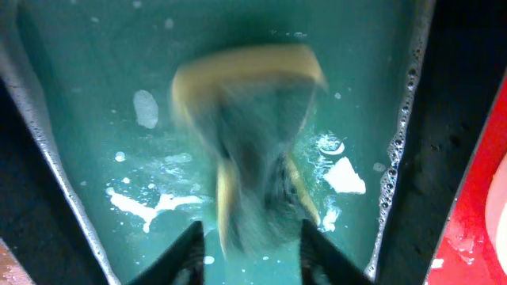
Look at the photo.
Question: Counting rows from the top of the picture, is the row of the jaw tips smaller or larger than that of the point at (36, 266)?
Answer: smaller

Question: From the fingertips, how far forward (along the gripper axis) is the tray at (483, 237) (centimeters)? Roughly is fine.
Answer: 5

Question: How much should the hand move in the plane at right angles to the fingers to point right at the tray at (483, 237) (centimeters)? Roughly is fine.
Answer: 14 right, then 5 down

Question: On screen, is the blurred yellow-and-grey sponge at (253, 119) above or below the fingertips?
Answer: above

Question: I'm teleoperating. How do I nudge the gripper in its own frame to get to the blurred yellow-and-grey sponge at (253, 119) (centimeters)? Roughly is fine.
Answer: 0 right, then 4 up, then 2 forward

